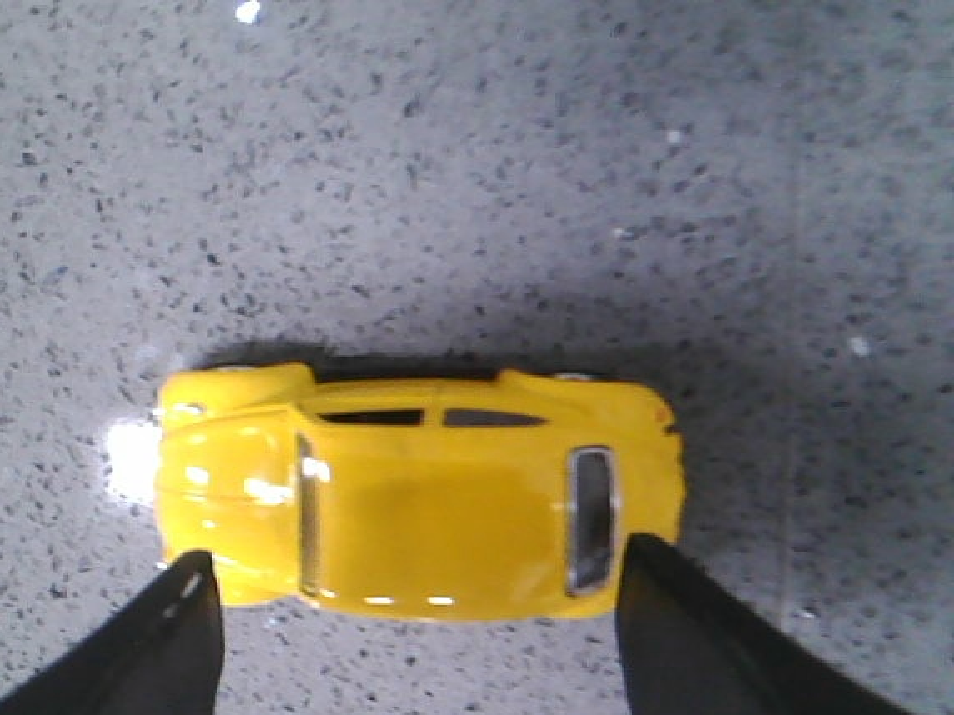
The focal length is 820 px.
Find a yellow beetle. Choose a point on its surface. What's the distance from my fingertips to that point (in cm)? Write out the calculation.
Where the fingertips would meet: pixel (436, 605), depth ~ 11.7 cm
Yellow beetle: pixel (404, 499), depth ~ 14.2 cm
Forward = object depth - fingertip depth = 14.2 - 11.7 = 2.5 cm
Right of the fingertips ~ -0.5 cm
Down from the fingertips ~ -1.1 cm
Total distance = sqrt(forward**2 + right**2 + down**2) = sqrt(2.5**2 + (-0.5)**2 + (-1.1)**2) = 2.8 cm
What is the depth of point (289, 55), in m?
0.17
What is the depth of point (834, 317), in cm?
16.5
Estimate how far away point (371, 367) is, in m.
0.18
